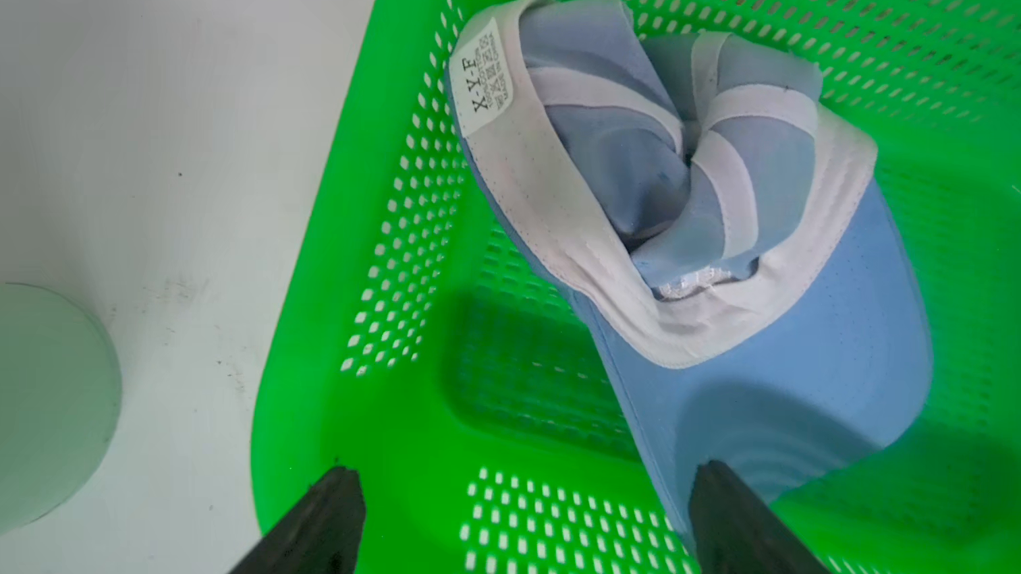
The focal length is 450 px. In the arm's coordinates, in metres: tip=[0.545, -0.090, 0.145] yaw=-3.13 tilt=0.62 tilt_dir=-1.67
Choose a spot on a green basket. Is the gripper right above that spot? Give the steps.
Green basket: at (993, 48)
Going straight down, the gripper lands at: (508, 377)
Gap right in the image ≈ 0.202 m
Gap up in the image ≈ 0.132 m
Image right, in the arm's axes = (cos(yaw), sin(yaw)) = (cos(-3.13), sin(-3.13)) = (-1.000, -0.012)
Image up, in the arm's axes = (-sin(yaw), cos(yaw)) = (0.012, -1.000)
Move = gap right · image right + gap up · image up = 0.202 · (-1.000, -0.012) + 0.132 · (0.012, -1.000) = (-0.200, -0.134) m
Target = tip + move = (0.545, -0.090) + (-0.200, -0.134) = (0.345, -0.224) m
Length of the move = √((-0.200)² + (-0.134)²) = 0.241 m
Lined up (within 0.02 m)? 0.241 ≥ 0.02, so no
